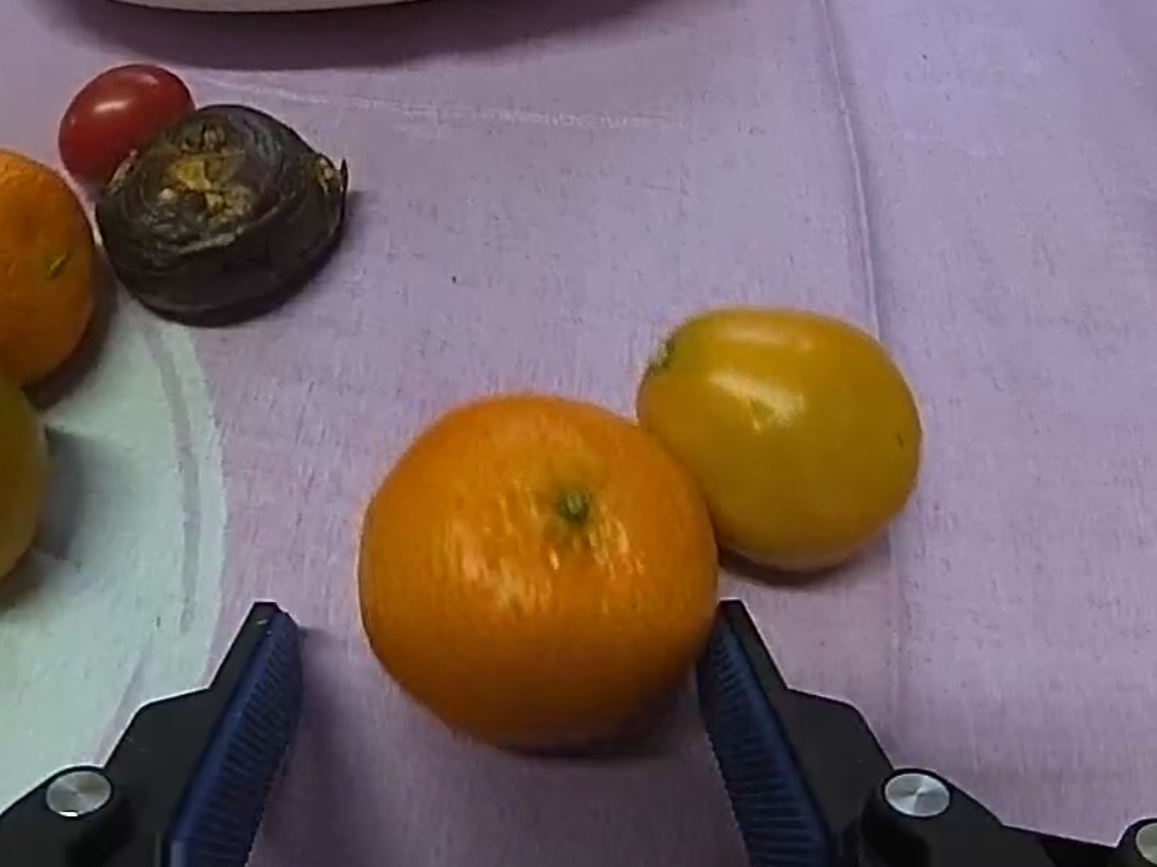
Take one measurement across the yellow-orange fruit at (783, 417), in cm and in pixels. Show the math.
Physical size ~ 3.9 cm
Opposite edges: (713, 310), (867, 546)
Apparent size = sqrt((867 - 713)**2 + (546 - 310)**2) = 282 px
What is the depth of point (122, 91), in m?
0.17
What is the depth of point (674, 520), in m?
0.10
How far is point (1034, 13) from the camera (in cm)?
21.2
